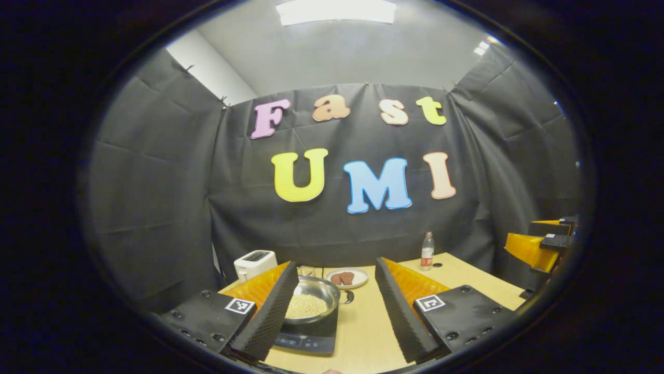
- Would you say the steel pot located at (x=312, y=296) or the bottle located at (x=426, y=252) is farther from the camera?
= bottle
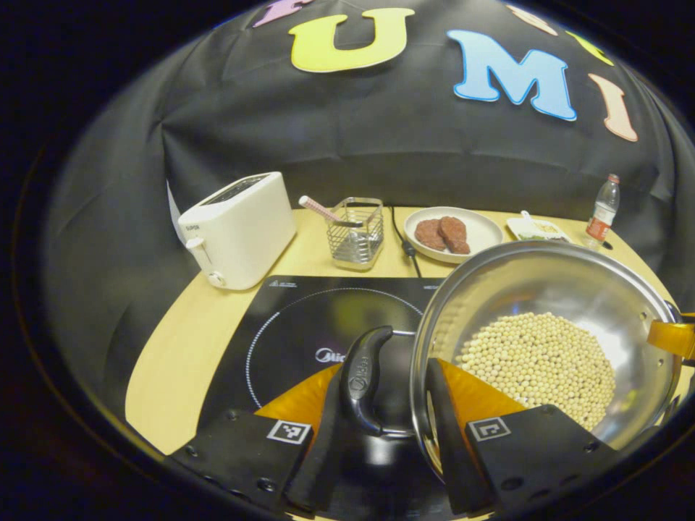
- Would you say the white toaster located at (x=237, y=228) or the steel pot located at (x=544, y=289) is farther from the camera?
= white toaster
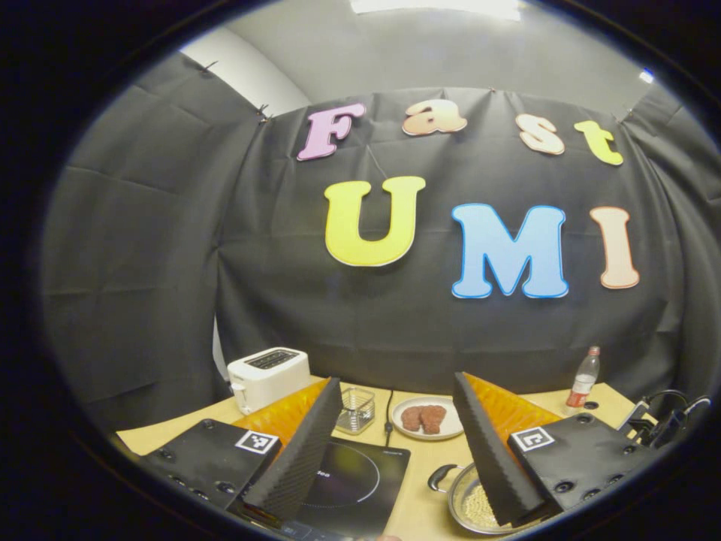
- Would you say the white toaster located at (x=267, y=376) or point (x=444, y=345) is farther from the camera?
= point (x=444, y=345)
